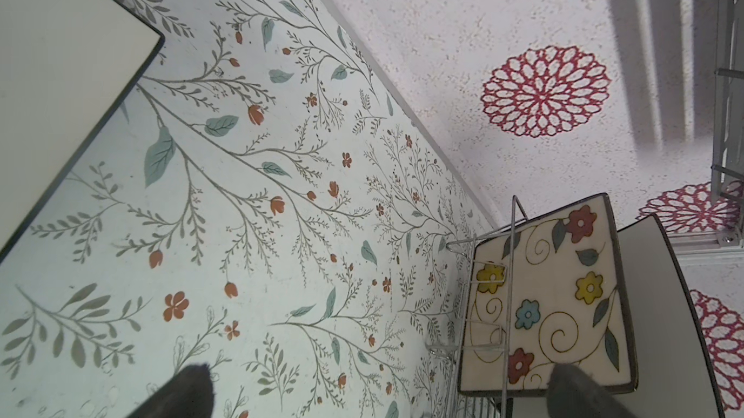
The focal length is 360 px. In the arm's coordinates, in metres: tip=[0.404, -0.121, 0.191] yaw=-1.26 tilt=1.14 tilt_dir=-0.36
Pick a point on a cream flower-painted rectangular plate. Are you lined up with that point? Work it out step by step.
Cream flower-painted rectangular plate: pixel (571, 314)
Where the gripper would land if it went straight down: (100, 349)
Error right in the image ≈ 0.369 m
Error up in the image ≈ 0.011 m
Image right, in the arm's axes = (cos(yaw), sin(yaw)) = (cos(-1.26), sin(-1.26)) = (0.306, -0.952)
Image up, in the arm's axes = (-sin(yaw), cos(yaw)) = (0.952, 0.306)
Move = error right × image right + error up × image up = 0.369 × (0.306, -0.952) + 0.011 × (0.952, 0.306) = (0.123, -0.348) m
Goal = tip + move = (0.404, -0.121) + (0.123, -0.348) = (0.527, -0.469) m
Distance to move = √(0.123² + (-0.348)²) = 0.369 m
Lined up (within 0.02 m)? 0.369 ≥ 0.02, so no
